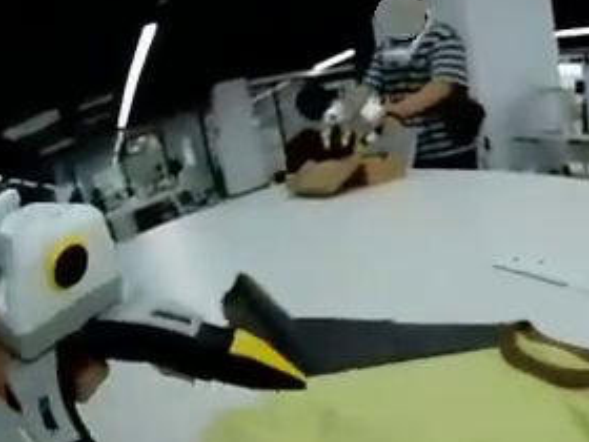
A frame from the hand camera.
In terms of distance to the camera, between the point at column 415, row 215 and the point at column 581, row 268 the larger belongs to the point at column 415, row 215.
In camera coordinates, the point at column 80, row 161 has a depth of 543.9 cm.
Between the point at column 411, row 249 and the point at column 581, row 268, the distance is 27.1 cm.
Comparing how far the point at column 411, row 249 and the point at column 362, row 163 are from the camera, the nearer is the point at column 411, row 249.
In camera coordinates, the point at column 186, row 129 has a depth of 580.0 cm.
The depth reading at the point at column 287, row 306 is 57.4 cm.
